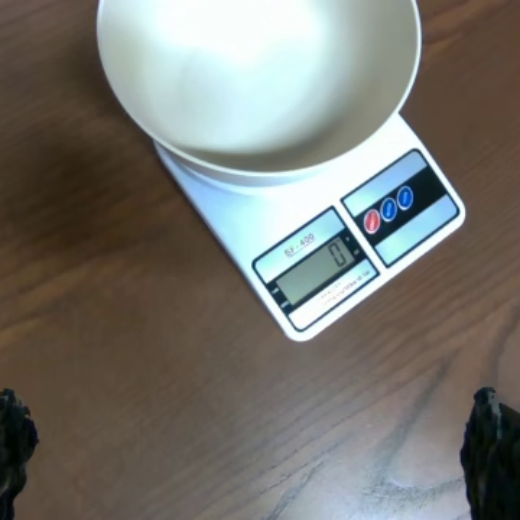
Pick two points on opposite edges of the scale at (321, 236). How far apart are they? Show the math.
Real size ~ 15.1 cm
Edge pixels: (226, 248), (403, 121)
Size in the image = sqrt((403 - 226)**2 + (248 - 121)**2) = 218 px
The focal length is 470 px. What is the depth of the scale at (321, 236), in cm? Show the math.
Depth = focal length * real size / size in the image = 470 * 15.1 / 218 = 32.6 cm
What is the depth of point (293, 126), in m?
0.30
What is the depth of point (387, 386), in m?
0.31
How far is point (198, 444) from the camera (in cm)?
29.6
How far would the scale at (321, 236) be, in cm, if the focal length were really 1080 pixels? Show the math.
Depth = focal length * real size / size in the image = 1080 * 15.1 / 218 = 74.8 cm
